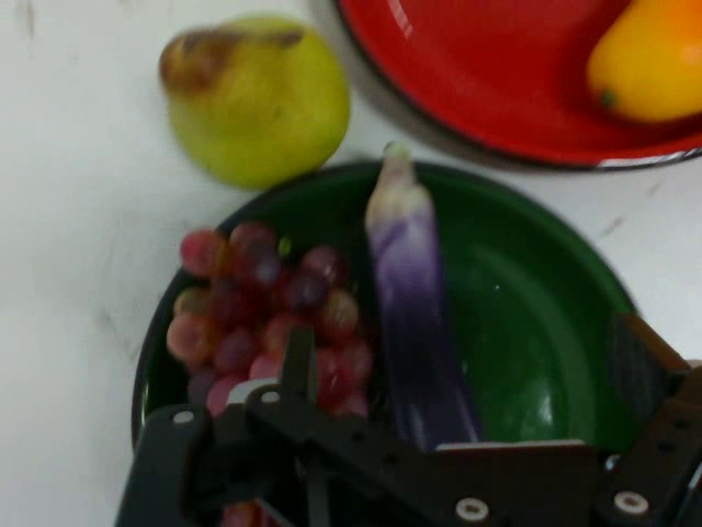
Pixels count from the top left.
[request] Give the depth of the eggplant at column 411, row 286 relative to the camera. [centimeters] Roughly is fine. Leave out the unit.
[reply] 25
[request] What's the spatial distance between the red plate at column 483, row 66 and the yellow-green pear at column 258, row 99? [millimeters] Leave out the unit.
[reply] 113
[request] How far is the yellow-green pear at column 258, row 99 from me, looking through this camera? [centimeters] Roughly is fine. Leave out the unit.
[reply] 26
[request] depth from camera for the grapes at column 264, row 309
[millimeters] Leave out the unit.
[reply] 290
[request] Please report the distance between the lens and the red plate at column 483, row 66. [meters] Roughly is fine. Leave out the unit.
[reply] 0.31
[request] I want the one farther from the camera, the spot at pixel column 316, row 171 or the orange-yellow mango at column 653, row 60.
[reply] spot at pixel column 316, row 171
